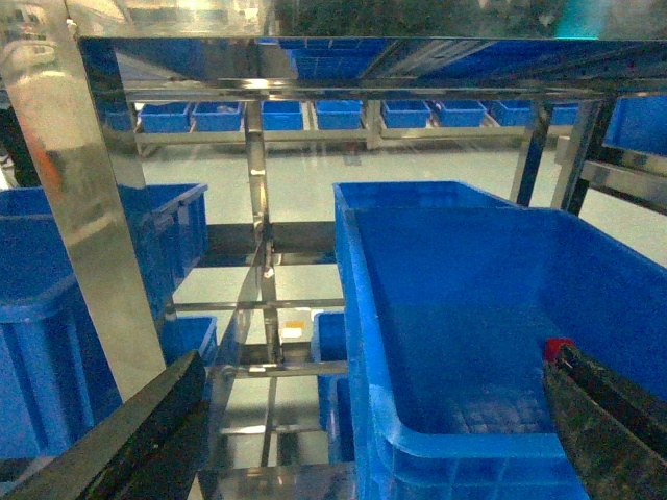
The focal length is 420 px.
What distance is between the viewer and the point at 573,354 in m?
0.09

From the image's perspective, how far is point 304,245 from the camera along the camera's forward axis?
1.05 metres

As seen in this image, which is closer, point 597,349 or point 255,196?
point 597,349

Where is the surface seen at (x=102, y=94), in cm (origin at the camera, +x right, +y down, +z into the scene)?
(-11.5, -8.0, 20.2)

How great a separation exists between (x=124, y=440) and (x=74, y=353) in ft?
1.29

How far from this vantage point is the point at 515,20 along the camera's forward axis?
7.50 inches

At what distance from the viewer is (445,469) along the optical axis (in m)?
0.22

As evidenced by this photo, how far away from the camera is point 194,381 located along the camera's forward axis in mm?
93

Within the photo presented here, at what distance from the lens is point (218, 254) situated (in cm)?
99.6

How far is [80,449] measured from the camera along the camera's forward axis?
6.8 centimetres

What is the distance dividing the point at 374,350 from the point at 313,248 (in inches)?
30.22

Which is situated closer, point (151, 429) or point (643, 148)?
point (151, 429)

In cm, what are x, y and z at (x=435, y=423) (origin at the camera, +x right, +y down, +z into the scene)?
(9.9, 17.5, 45.3)

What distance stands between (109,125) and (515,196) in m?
0.99

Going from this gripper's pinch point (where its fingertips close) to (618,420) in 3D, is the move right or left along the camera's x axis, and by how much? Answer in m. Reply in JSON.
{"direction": "right", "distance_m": 0.043}

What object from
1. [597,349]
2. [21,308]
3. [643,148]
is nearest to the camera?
[21,308]

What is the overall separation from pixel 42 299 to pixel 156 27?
27.2 cm

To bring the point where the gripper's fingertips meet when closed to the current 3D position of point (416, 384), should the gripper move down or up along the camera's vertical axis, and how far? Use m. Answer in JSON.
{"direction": "down", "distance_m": 0.127}

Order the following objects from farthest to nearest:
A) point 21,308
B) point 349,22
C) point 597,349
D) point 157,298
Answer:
point 597,349, point 21,308, point 157,298, point 349,22

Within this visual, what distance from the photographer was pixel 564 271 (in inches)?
23.74

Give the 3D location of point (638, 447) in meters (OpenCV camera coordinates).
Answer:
(0.053, 0.033, 0.075)

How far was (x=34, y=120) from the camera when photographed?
0.20 m

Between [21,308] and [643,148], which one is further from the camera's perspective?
[643,148]

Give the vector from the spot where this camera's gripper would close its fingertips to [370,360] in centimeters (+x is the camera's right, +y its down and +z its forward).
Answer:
(1.0, 4.4, 18.0)

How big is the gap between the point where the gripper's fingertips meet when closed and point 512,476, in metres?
0.17

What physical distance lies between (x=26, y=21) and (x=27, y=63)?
1.6 centimetres

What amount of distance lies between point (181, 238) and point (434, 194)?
58.2 centimetres
